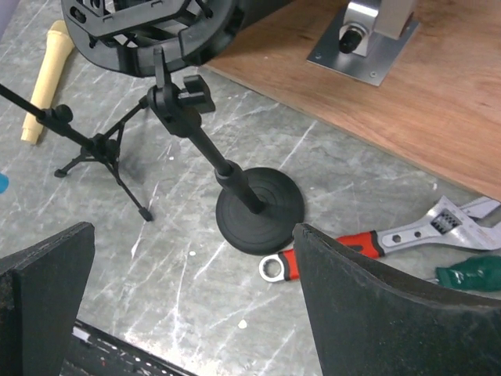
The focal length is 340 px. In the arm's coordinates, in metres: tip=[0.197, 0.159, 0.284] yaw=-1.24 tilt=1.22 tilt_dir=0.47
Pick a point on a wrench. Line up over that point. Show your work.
Wrench: pixel (448, 227)
Spot straight below the gripper: (285, 274)
Gap right in the image ~ 0.168 m
Gap up in the image ~ 0.042 m
Image right, in the arm's axes = (cos(yaw), sin(yaw)) = (cos(-1.24), sin(-1.24)) = (0.325, -0.946)
Image up, in the arm's axes = (-sin(yaw), cos(yaw)) = (0.946, 0.325)
Move = gap right * image right + gap up * image up = 0.168 * (0.325, -0.946) + 0.042 * (0.946, 0.325) = (0.094, -0.145) m
Target = tip + move = (0.197, 0.159) + (0.094, -0.145) = (0.291, 0.014) m
Distance to move = sqrt(0.094**2 + (-0.145)**2) = 0.173 m
Lined up before the move (within 0.02 m)? 0.173 >= 0.02, so no
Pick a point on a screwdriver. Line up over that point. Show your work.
Screwdriver: pixel (485, 273)
Spot straight below the gripper: (285, 274)
Gap right in the image ~ 0.184 m
Gap up in the image ~ -0.005 m
Image right, in the arm's axes = (cos(yaw), sin(yaw)) = (cos(-1.24), sin(-1.24)) = (0.325, -0.946)
Image up, in the arm's axes = (-sin(yaw), cos(yaw)) = (0.946, 0.325)
Move = gap right * image right + gap up * image up = 0.184 * (0.325, -0.946) + (-0.005) * (0.946, 0.325) = (0.055, -0.176) m
Target = tip + move = (0.197, 0.159) + (0.055, -0.176) = (0.252, -0.017) m
Distance to move = sqrt(0.055**2 + (-0.176)**2) = 0.184 m
Lined up before the move (within 0.02 m)? 0.184 >= 0.02, so no
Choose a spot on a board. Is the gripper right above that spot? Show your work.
Board: pixel (444, 115)
Spot straight below the gripper: (285, 274)
Gap right in the image ~ 0.187 m
Gap up in the image ~ 0.167 m
Image right, in the arm's axes = (cos(yaw), sin(yaw)) = (cos(-1.24), sin(-1.24)) = (0.325, -0.946)
Image up, in the arm's axes = (-sin(yaw), cos(yaw)) = (0.946, 0.325)
Move = gap right * image right + gap up * image up = 0.187 * (0.325, -0.946) + 0.167 * (0.946, 0.325) = (0.219, -0.123) m
Target = tip + move = (0.197, 0.159) + (0.219, -0.123) = (0.416, 0.036) m
Distance to move = sqrt(0.219**2 + (-0.123)**2) = 0.251 m
Lined up (within 0.02 m)? 0.251 >= 0.02, so no
